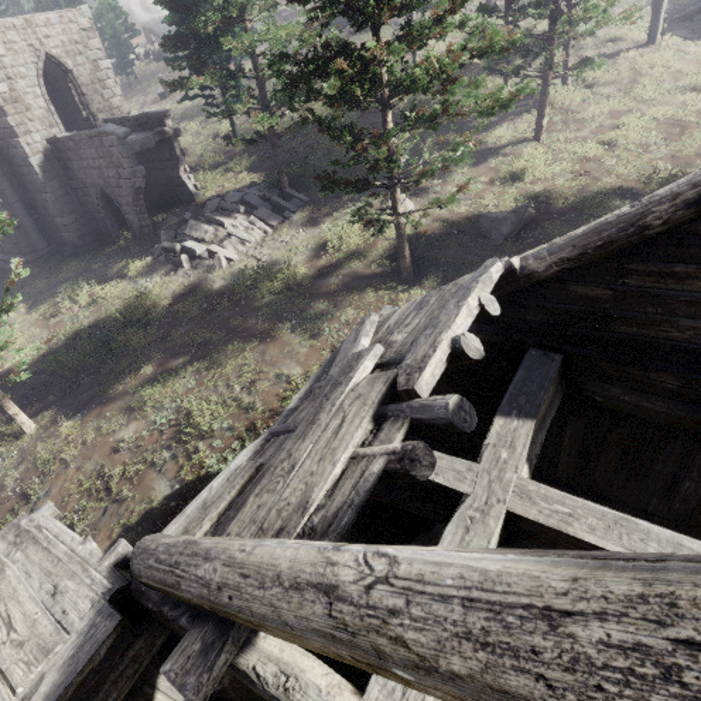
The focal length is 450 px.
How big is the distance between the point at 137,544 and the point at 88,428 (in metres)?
9.46

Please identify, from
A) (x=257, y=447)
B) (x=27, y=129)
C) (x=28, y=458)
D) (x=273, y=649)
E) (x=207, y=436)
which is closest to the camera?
(x=273, y=649)

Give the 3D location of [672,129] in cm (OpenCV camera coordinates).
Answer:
(1211, -840, 1815)

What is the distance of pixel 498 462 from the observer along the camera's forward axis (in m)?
4.54

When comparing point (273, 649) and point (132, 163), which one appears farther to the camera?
point (132, 163)

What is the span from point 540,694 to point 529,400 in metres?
4.23

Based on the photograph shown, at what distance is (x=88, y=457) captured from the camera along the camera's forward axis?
444 inches

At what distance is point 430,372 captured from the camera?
13.2 ft

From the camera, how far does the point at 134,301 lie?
52.4 feet

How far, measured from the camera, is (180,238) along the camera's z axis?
61.5ft

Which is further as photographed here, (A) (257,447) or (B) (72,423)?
(B) (72,423)

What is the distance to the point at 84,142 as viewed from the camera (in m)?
18.6

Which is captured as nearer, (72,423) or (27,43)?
(72,423)

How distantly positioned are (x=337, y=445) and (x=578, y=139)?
19682 mm

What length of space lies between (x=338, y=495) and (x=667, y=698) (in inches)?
103

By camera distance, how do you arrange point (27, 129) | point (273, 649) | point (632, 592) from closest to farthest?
1. point (632, 592)
2. point (273, 649)
3. point (27, 129)

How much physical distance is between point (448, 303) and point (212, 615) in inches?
151

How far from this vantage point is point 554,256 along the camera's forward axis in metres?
5.24

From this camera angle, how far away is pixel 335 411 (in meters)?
4.36

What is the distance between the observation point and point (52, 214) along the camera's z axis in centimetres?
2153

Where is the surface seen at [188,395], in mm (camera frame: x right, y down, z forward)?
(-4354, 1189, 11776)

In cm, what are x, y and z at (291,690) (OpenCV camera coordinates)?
(-43, 242, 321)

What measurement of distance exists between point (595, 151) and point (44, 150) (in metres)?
23.7
